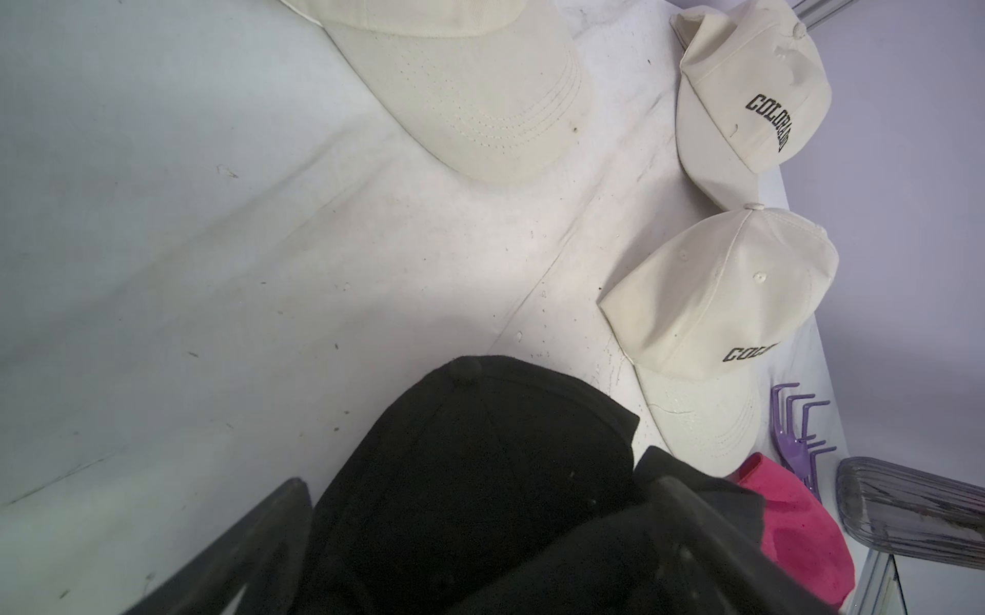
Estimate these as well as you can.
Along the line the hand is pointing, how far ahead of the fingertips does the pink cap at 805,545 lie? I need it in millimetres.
About 105 mm.

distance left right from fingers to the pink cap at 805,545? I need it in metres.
Right: 0.264 m.

